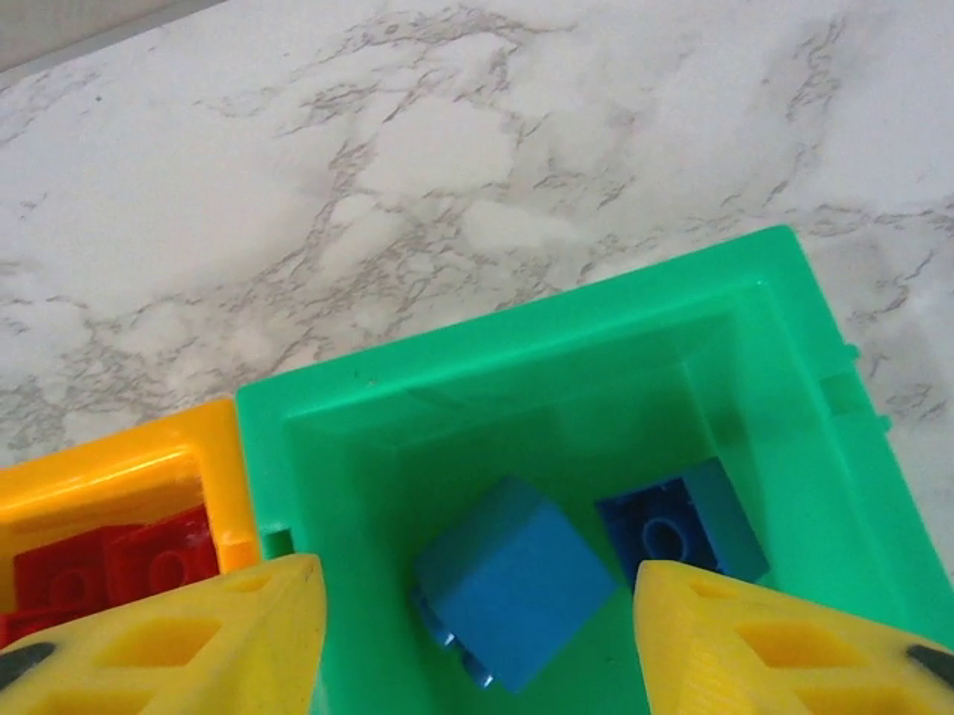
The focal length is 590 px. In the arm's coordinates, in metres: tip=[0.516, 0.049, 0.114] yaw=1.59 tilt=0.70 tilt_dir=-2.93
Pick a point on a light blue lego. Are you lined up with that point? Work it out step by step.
Light blue lego: pixel (515, 583)
Going straight down, the gripper lands at: (510, 567)
Error right in the picture ~ 0.001 m
Error up in the picture ~ -0.003 m
Picture right, in the arm's axes = (cos(yaw), sin(yaw)) = (cos(1.59), sin(1.59)) = (-0.019, 1.000)
Picture up, in the arm's axes = (-sin(yaw), cos(yaw)) = (-1.000, -0.019)
Move = error right * picture right + error up * picture up = 0.001 * (-0.019, 1.000) + (-0.003) * (-1.000, -0.019) = (0.003, 0.001) m
New position = tip + move = (0.516, 0.049) + (0.003, 0.001) = (0.519, 0.050) m
Length of the move = sqrt(0.003**2 + 0.001**2) = 0.003 m
Lined up (within 0.02 m)? 0.003 < 0.02, so yes
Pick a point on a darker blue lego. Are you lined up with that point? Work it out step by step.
Darker blue lego: pixel (678, 522)
Going straight down, the gripper lands at: (510, 567)
Error right in the picture ~ 0.041 m
Error up in the picture ~ 0.010 m
Picture right, in the arm's axes = (cos(yaw), sin(yaw)) = (cos(1.59), sin(1.59)) = (-0.019, 1.000)
Picture up, in the arm's axes = (-sin(yaw), cos(yaw)) = (-1.000, -0.019)
Move = error right * picture right + error up * picture up = 0.041 * (-0.019, 1.000) + 0.010 * (-1.000, -0.019) = (-0.011, 0.041) m
New position = tip + move = (0.516, 0.049) + (-0.011, 0.041) = (0.505, 0.090) m
Length of the move = sqrt((-0.011)**2 + 0.041**2) = 0.042 m
Lined up (within 0.02 m)? 0.042 >= 0.02, so no
